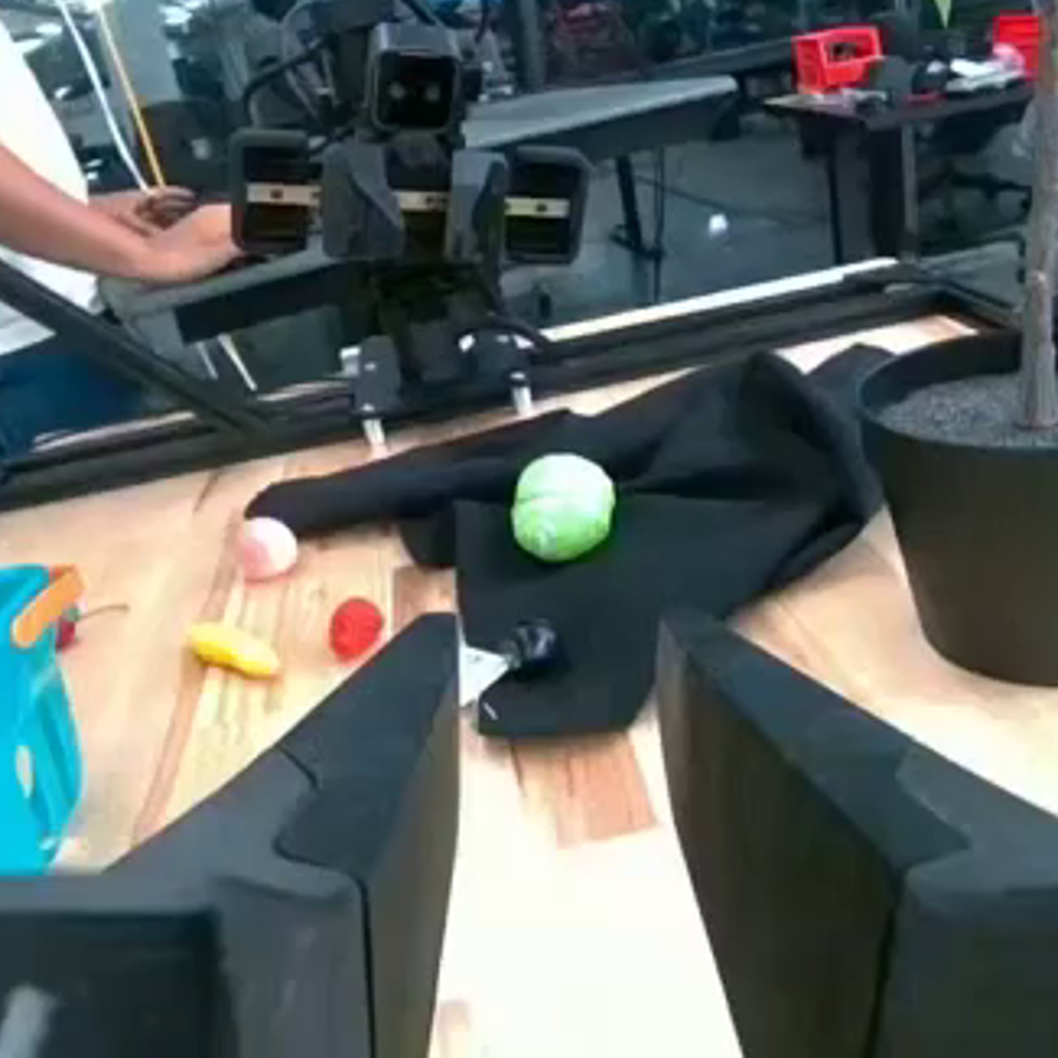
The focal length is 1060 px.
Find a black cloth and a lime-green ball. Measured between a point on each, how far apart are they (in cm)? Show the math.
Black cloth: at (730, 454), depth ≈ 53.8 cm
Lime-green ball: at (564, 486), depth ≈ 50.6 cm
Offset across the image ≈ 8.9 cm
Depth offset = 53.8 − 50.6 = 3.2 cm
Distance = √(offset across the image² + depth offset²) = √(8.9² + 3.2²) = 9.5 cm
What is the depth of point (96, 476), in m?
0.77
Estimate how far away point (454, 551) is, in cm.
53.8
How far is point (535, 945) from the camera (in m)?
0.31
